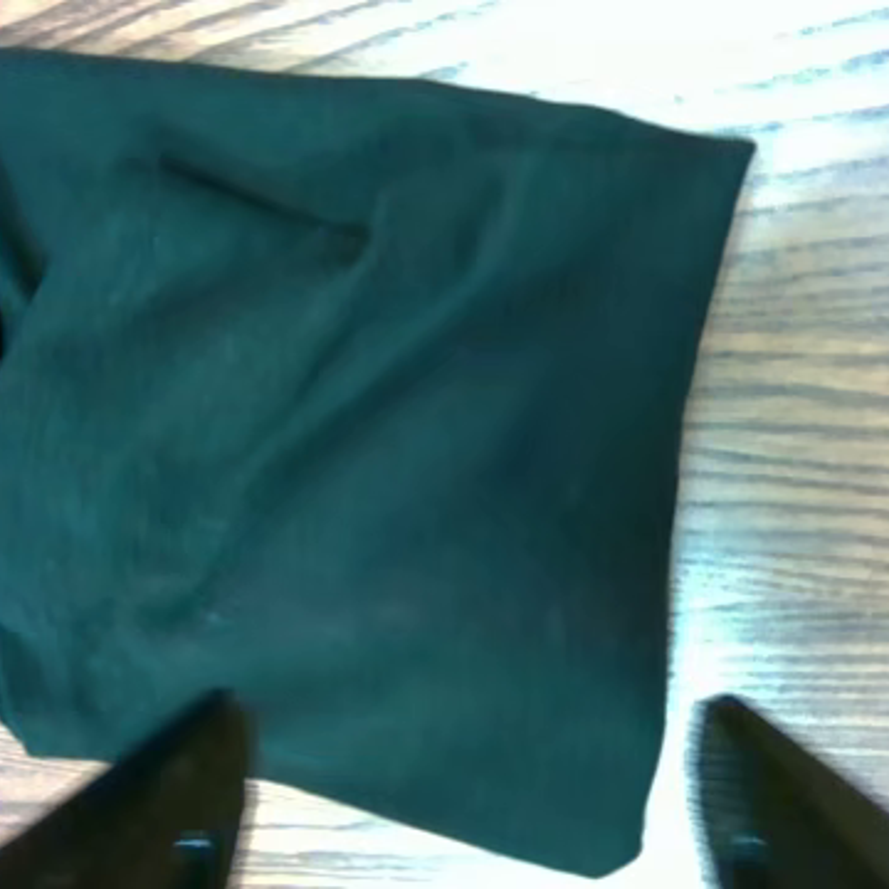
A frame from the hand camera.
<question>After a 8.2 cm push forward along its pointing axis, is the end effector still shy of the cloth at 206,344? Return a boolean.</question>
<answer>True</answer>
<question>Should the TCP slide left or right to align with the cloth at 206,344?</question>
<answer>left</answer>
